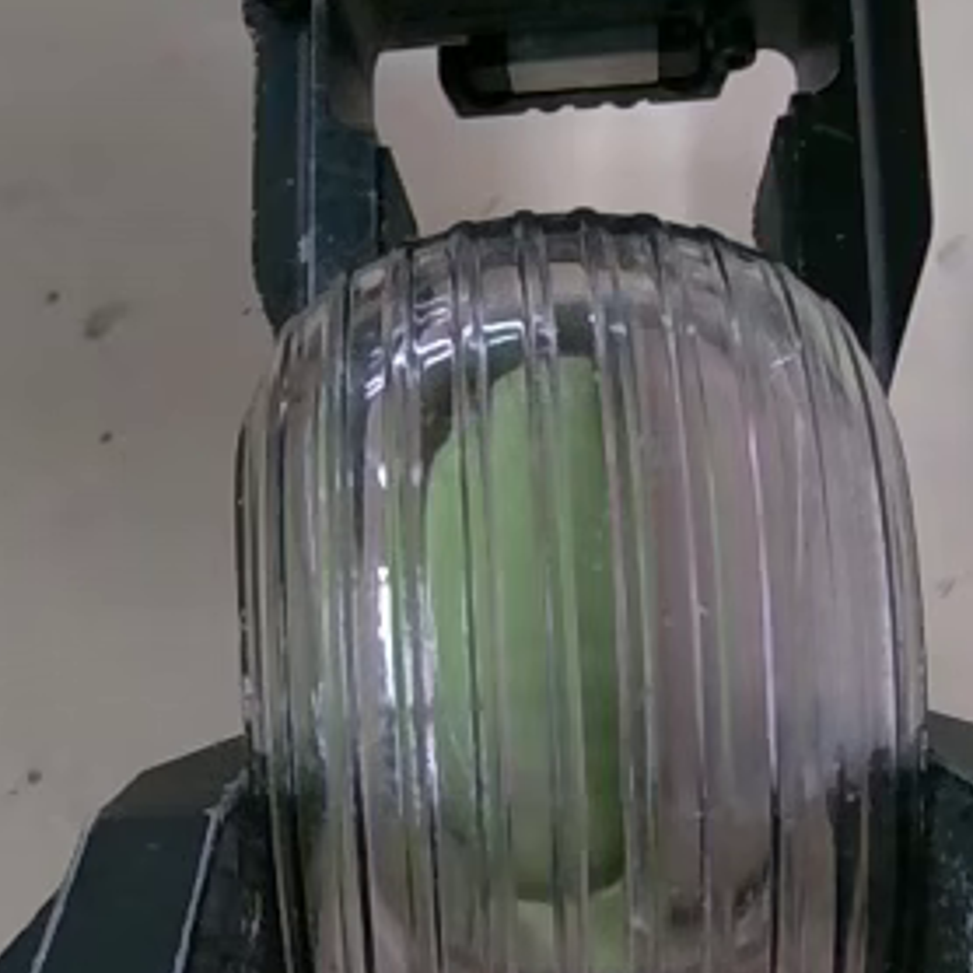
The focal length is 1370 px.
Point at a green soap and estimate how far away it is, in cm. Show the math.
Position in the image: (491, 481)
Opposite edges: (513, 371), (532, 899)
Size in pixels = √((532 - 513)² + (899 - 371)²) = 528 px
Physical size ≈ 3.2 cm
Depth = focal length × physical size / size in pixels = 1370 × 3.2 / 528 = 8.3 cm
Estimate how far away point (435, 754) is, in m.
0.082
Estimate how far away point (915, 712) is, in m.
0.087
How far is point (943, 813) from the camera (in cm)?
8.4
